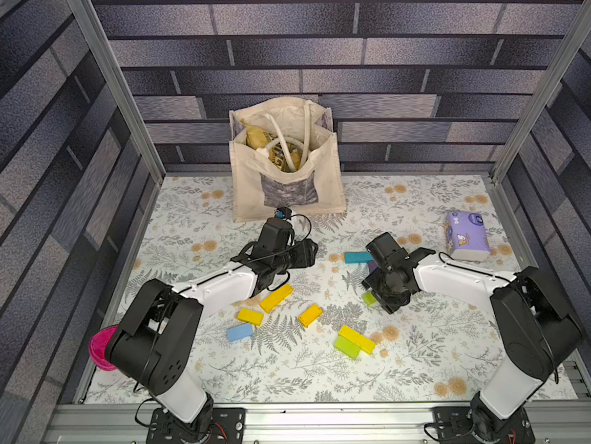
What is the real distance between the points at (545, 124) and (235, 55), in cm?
90.7
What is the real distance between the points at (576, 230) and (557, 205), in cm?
9.4
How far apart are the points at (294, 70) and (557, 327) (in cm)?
83.2
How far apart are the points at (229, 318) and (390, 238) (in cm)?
46.2
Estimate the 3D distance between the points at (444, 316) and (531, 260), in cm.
38.6
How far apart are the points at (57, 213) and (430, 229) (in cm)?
97.4
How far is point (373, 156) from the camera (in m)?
1.232
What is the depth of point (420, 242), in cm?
106.4
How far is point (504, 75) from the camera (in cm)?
100.0
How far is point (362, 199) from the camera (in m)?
1.173
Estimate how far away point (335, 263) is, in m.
1.016
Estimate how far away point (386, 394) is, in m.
0.800
